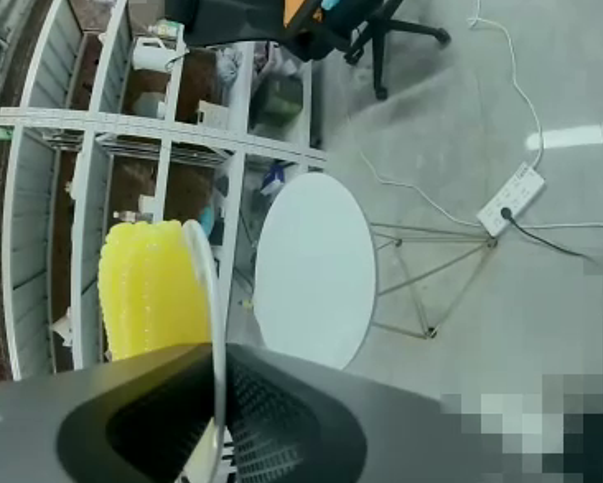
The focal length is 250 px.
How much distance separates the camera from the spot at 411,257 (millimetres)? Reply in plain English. About 1059 mm from the camera.
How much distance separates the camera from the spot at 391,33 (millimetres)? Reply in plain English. About 1081 mm from the camera.
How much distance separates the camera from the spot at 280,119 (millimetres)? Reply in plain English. About 1579 mm from the camera.
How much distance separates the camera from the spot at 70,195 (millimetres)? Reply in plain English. About 1254 mm from the camera.
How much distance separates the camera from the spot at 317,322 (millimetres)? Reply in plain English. About 532 mm from the camera.
